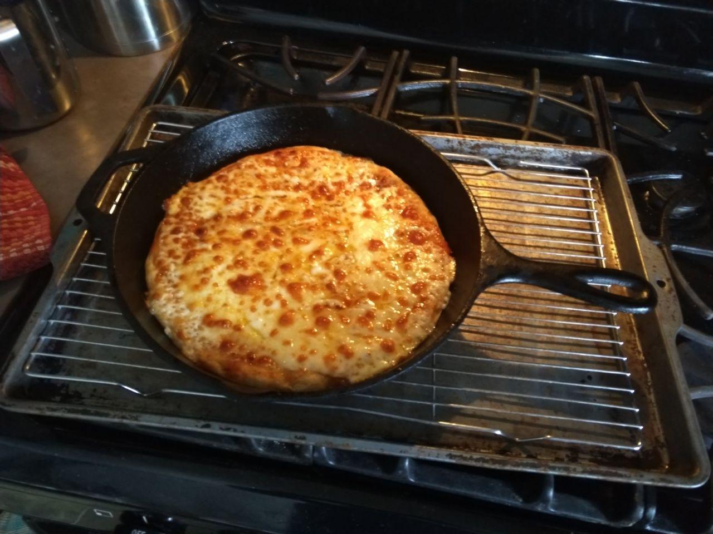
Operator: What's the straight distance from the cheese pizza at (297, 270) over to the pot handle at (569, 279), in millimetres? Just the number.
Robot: 207
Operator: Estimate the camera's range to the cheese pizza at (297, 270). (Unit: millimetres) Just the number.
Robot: 551
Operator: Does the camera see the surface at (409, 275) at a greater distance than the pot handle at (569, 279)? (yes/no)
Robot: Yes
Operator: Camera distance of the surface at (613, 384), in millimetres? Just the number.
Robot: 528
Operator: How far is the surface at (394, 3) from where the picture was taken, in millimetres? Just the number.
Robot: 746
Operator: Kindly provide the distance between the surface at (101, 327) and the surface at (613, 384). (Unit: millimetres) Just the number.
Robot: 394
